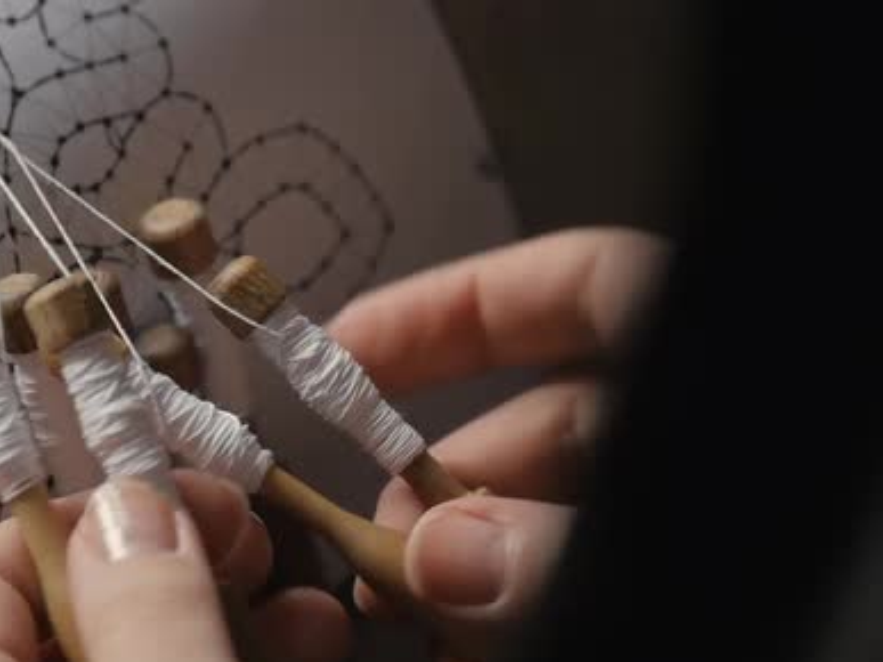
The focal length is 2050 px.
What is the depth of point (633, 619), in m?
0.275
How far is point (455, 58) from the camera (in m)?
0.379
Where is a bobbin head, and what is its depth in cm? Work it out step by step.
Pixel: (74, 309)
Endpoints: (33, 329), (119, 288)
Apparent size = sqrt((119 - 33)**2 + (329 - 288)**2) = 95 px
Physical size ~ 1.4 cm
Depth = focal length * physical size / apparent size = 2050 * 1.4 / 95 = 30.2 cm
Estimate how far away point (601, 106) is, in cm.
39.8
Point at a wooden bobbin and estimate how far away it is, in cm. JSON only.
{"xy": [33, 510], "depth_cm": 31.7}
